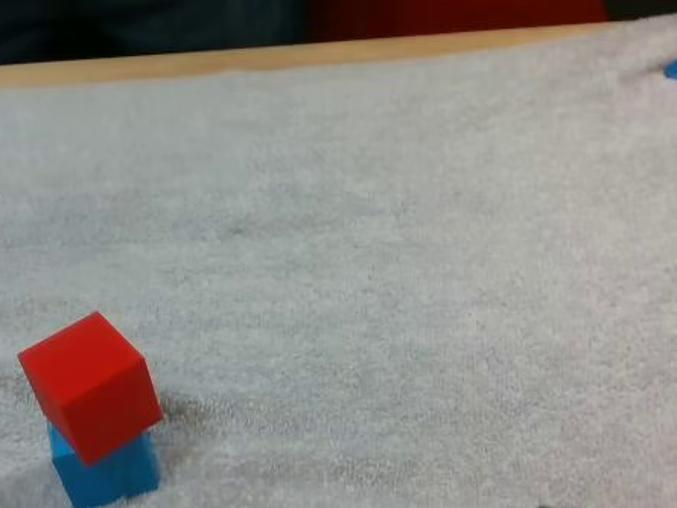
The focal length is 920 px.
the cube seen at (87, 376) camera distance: 36.8 cm
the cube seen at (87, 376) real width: 4.9 cm
